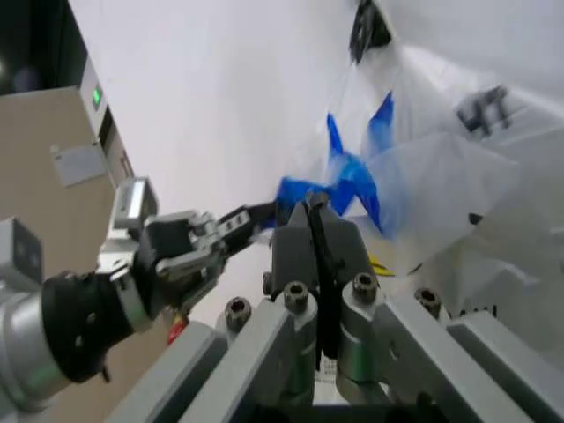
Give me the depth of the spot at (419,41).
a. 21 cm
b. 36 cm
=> b
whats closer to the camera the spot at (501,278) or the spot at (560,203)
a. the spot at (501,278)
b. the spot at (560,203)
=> b
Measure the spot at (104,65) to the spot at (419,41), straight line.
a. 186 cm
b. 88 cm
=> b
